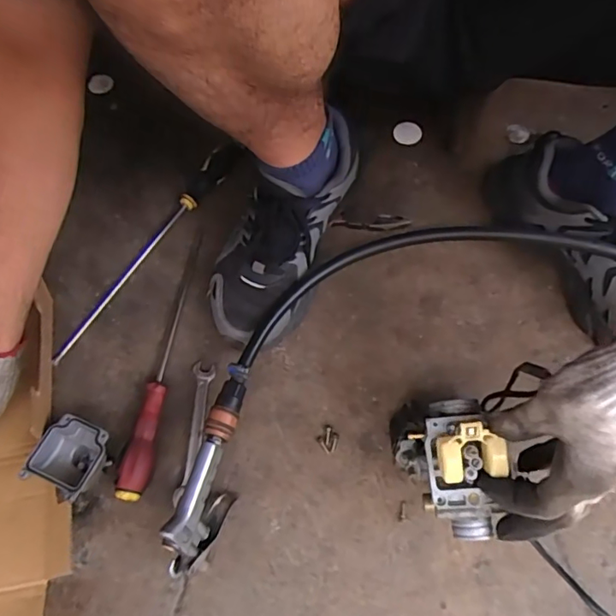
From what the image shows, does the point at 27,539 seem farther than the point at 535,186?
No

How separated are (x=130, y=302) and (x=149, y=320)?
3.5cm

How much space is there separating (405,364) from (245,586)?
26.4cm

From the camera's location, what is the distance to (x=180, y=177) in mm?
646

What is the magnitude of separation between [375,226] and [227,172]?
0.201 meters

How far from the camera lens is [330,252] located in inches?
23.94

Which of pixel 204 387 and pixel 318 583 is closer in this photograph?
pixel 318 583

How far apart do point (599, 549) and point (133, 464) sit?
431mm

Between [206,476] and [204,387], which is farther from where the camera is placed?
[204,387]

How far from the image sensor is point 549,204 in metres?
0.522

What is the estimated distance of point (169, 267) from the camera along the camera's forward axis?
23.88 inches

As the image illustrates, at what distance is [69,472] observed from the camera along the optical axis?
0.486 metres

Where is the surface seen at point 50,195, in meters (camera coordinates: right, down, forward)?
(-0.215, -0.093, 0.417)

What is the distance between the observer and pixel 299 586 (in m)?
0.455

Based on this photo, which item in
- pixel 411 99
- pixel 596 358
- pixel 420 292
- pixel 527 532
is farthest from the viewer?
pixel 411 99

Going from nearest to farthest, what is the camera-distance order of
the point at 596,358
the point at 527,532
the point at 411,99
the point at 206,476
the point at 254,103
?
the point at 254,103 → the point at 596,358 → the point at 527,532 → the point at 206,476 → the point at 411,99

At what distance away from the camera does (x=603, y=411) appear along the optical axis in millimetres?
334

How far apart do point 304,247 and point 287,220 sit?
38 millimetres

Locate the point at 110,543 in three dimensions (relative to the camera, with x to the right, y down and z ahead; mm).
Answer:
(-186, 222, 472)

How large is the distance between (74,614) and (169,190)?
1.541 ft

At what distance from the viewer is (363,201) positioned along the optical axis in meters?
0.615

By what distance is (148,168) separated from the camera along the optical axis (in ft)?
2.135

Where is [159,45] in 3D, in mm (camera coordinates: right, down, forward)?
(-67, -119, 229)
